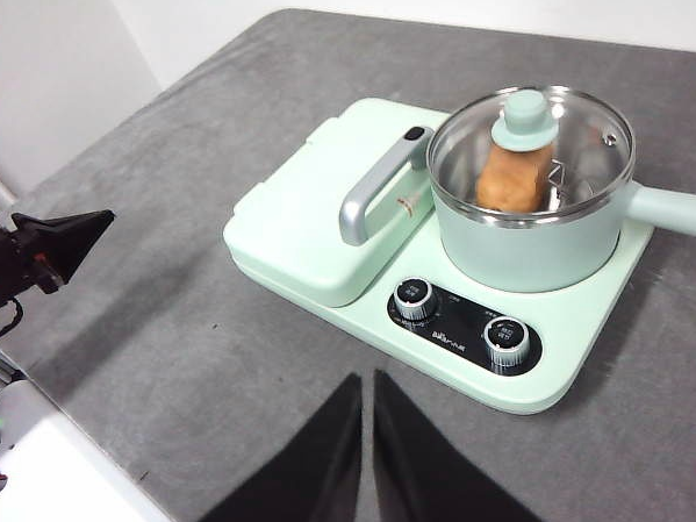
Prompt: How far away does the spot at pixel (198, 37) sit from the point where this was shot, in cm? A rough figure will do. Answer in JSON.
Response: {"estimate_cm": 136}

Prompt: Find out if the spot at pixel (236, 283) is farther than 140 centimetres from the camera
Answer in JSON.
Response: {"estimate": false}

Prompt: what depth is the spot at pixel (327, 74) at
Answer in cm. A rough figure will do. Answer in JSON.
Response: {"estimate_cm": 86}

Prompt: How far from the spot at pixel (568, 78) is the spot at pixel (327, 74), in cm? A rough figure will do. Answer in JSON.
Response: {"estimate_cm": 37}

